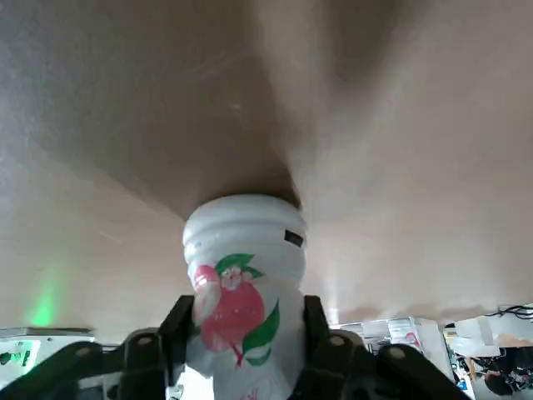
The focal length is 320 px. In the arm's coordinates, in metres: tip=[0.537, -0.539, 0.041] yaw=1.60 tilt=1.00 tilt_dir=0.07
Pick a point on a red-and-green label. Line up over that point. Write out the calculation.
Red-and-green label: pixel (241, 304)
Spot straight below the gripper: (247, 219)
Offset right in the image ≈ -0.002 m
Offset up in the image ≈ 0.036 m (measured in the arm's xy plane; from this camera angle, the point appears below the landing spot)
Image right, in the arm's axes = (cos(yaw), sin(yaw)) = (cos(1.60), sin(1.60)) = (-0.029, 1.000)
Image up, in the arm's axes = (-sin(yaw), cos(yaw)) = (-1.000, -0.029)
Move = offset right * image right + offset up * image up = -0.002 * (-0.029, 1.000) + 0.036 * (-1.000, -0.029) = (-0.036, -0.003) m
Goal = tip + move = (0.537, -0.539) + (-0.036, -0.003) = (0.501, -0.542) m
Length of the move = sqrt((-0.036)^2 + (-0.003)^2) = 0.036 m
Lined up to begin with (within 0.02 m)? 0.036 >= 0.02, so no
